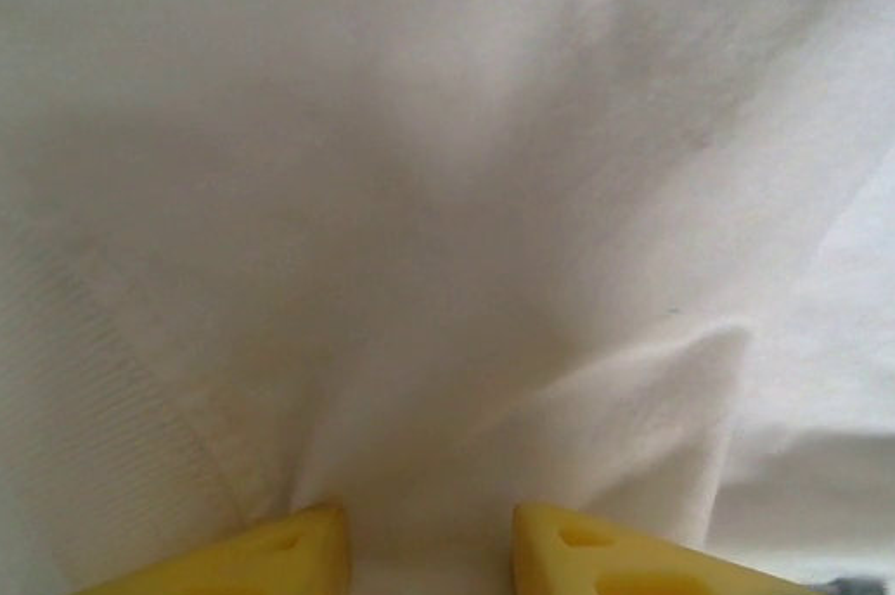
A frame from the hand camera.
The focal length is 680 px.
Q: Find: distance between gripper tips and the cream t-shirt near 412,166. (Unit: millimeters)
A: About 52 millimeters.
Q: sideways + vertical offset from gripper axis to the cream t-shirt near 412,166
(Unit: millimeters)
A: Left 3 millimeters and up 46 millimeters.
